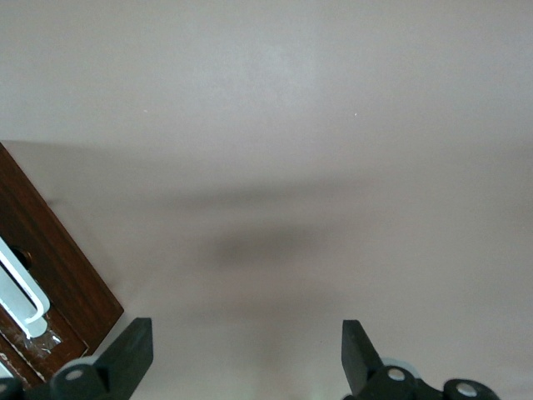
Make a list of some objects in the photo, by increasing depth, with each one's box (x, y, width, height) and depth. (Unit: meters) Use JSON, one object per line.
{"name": "white plastic handle", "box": [0, 237, 50, 101], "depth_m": 0.369}
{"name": "dark brown wooden box", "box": [0, 144, 123, 244], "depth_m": 0.512}

